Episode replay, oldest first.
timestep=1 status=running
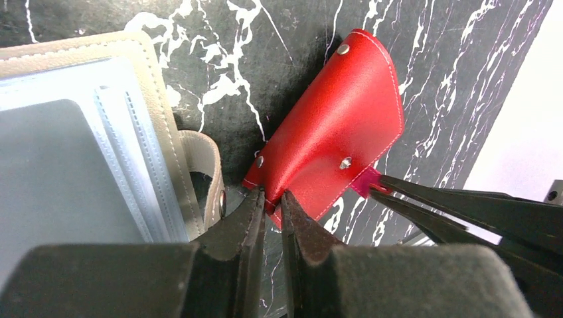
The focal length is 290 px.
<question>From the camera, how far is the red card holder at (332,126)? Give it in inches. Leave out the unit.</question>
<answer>5.7</answer>
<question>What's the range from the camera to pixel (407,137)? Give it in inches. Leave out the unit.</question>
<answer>10.8</answer>
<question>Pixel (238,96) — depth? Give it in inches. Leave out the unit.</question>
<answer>5.4</answer>
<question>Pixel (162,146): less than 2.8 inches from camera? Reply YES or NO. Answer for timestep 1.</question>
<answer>NO</answer>
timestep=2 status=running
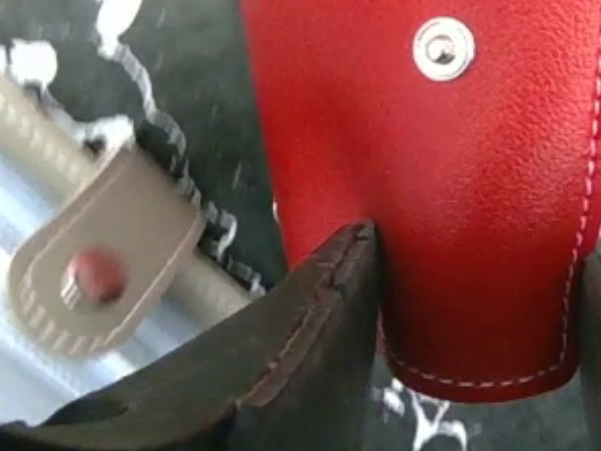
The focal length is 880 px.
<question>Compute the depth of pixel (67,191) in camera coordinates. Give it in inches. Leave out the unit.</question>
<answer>6.8</answer>
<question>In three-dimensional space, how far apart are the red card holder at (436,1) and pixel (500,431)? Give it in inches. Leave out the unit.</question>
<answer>4.8</answer>
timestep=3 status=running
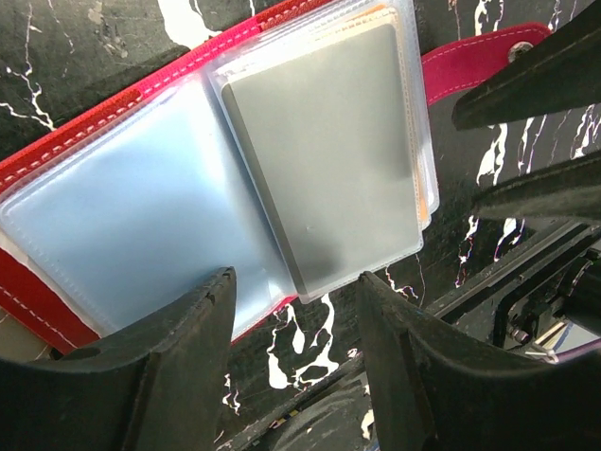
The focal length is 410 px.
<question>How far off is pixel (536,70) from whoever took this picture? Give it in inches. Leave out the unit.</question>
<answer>4.5</answer>
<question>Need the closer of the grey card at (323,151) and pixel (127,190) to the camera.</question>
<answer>pixel (127,190)</answer>
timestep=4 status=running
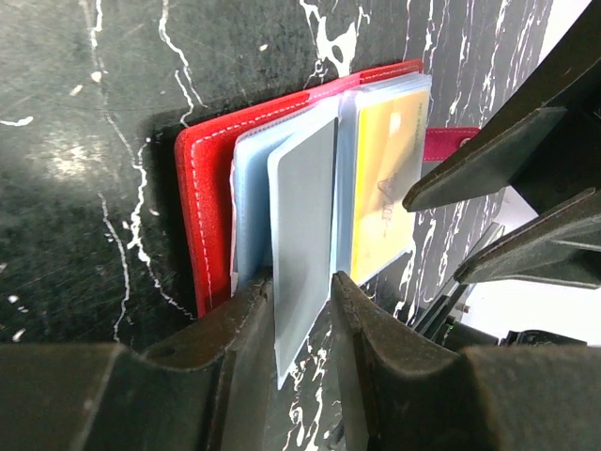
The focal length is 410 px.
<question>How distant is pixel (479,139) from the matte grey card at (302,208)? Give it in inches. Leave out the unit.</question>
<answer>3.4</answer>
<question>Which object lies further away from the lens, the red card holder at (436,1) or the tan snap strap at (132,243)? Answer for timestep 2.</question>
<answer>tan snap strap</answer>
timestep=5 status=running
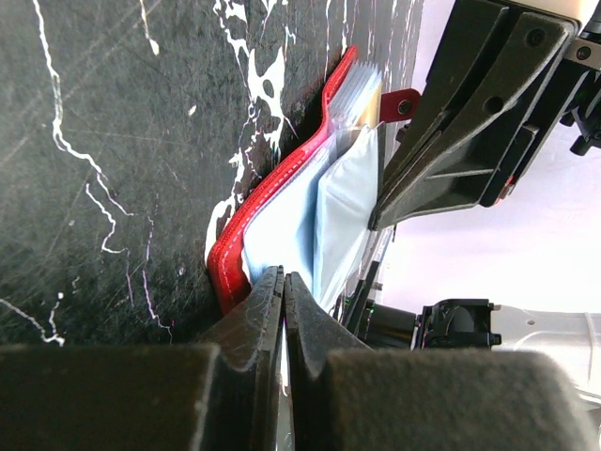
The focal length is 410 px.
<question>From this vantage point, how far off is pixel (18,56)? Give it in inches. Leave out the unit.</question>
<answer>2.1</answer>
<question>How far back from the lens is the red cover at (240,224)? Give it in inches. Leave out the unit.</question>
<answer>4.7</answer>
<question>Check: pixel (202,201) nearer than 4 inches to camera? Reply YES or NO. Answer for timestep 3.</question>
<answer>NO</answer>
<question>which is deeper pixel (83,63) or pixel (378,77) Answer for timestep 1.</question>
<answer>pixel (378,77)</answer>
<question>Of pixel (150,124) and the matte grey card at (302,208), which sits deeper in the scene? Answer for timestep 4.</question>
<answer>matte grey card at (302,208)</answer>
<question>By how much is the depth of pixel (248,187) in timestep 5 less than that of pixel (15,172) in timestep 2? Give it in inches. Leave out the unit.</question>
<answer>1.6</answer>
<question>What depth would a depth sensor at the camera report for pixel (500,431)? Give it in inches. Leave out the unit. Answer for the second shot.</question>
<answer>8.0</answer>
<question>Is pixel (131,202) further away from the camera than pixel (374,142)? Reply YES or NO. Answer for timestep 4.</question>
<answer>NO</answer>
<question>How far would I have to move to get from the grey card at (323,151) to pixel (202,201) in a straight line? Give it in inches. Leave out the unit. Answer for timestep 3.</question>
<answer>1.6</answer>
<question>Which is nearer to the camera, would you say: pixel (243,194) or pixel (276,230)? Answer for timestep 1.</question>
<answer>pixel (243,194)</answer>
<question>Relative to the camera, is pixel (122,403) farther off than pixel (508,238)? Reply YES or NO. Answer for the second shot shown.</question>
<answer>NO</answer>
